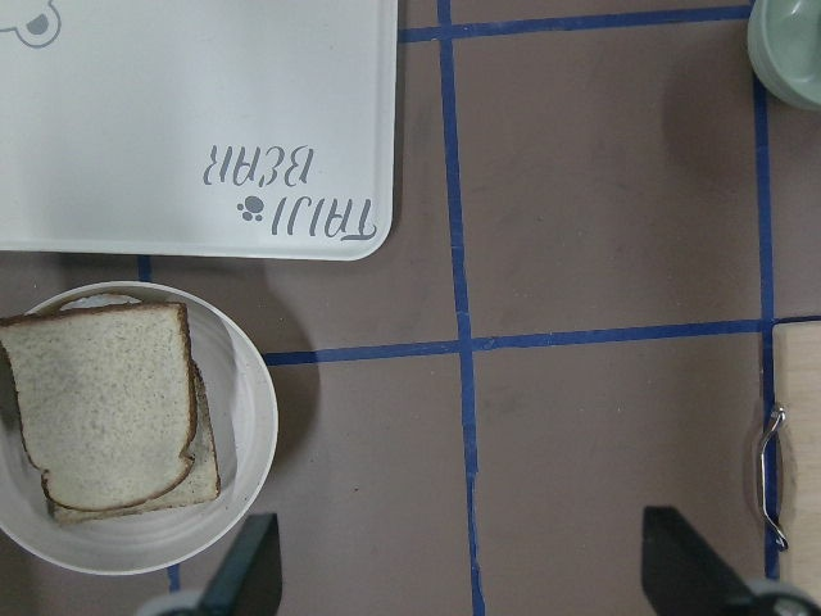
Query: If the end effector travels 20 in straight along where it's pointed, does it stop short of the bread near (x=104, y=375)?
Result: No
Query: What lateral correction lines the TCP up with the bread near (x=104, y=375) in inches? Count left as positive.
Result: 8.9
